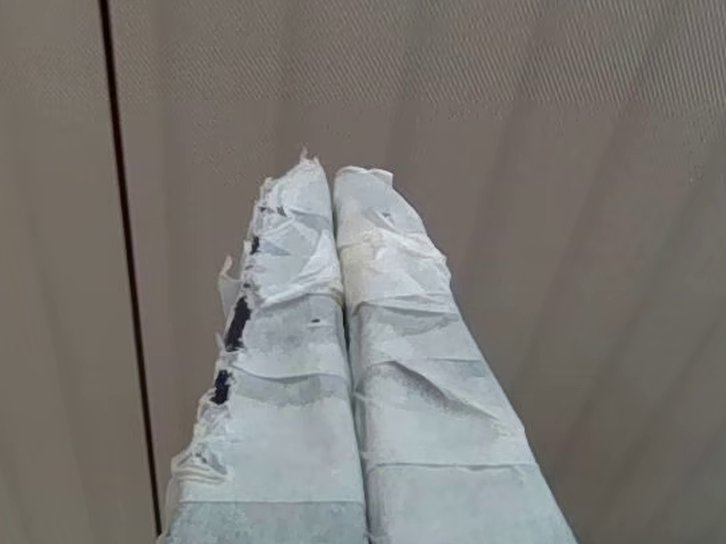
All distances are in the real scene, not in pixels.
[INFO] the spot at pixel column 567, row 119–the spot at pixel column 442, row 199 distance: 5.9 cm
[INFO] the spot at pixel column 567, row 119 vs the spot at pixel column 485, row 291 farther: The spot at pixel column 485, row 291
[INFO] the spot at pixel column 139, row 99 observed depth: 31.3 cm
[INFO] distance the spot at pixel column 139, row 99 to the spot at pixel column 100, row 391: 18.4 cm
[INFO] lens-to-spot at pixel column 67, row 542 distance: 55.2 cm
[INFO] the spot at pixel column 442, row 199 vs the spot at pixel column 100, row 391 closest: The spot at pixel column 442, row 199
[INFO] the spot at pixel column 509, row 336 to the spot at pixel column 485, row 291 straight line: 3.9 cm
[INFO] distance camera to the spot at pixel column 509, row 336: 44.3 cm
